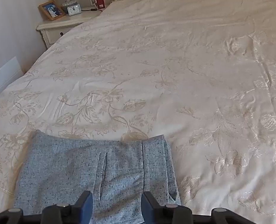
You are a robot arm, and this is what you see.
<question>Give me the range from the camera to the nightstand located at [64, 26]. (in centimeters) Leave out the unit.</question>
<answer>174.2</answer>
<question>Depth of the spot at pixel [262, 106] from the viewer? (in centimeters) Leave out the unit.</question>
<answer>54.7</answer>
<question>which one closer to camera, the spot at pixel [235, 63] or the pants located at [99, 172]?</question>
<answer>pants located at [99, 172]</answer>
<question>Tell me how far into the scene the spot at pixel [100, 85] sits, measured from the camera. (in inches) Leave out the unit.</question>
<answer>27.2</answer>
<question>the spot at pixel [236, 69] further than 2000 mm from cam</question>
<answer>No.</answer>
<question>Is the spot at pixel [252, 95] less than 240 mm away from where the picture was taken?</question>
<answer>No.</answer>
